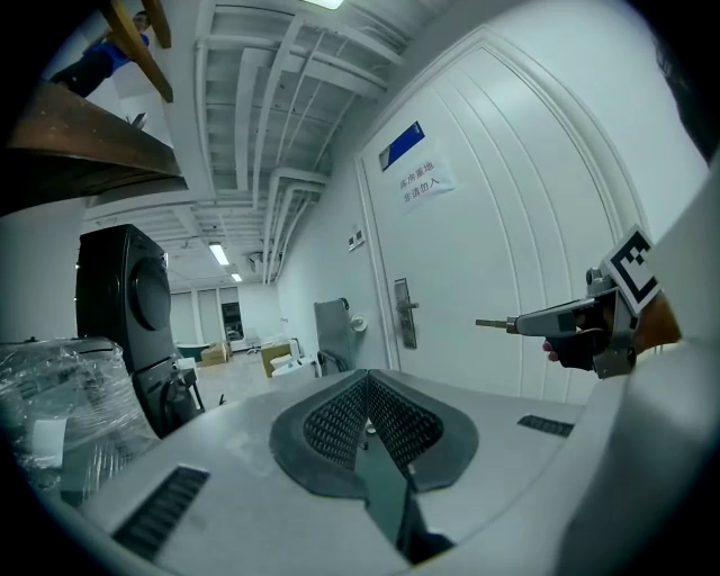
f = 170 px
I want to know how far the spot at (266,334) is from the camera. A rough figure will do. Roughly 4.1 m
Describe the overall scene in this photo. This is a wide fisheye view of an indoor room with pale walls and white pipes and beams across the ceiling. A closed white door with a metal handle and signs on it is on the right, with a hand-held tool in front of it. On the left are stacked dark front-loading machines and something wrapped in clear plastic, and a dark gripper is at the bottom.
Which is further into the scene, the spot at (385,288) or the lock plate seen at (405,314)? The spot at (385,288)
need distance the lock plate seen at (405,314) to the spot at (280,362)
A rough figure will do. Roughly 2.9 m
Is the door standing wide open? No, the door is closed.
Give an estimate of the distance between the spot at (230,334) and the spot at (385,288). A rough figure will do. Roughly 4.8 m
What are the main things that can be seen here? A white door with signs, a hand-held tool with a black-and-white marker, dark stacked machines, a plastic-wrapped item, ceiling pipes, lights, boxes and a gripper.
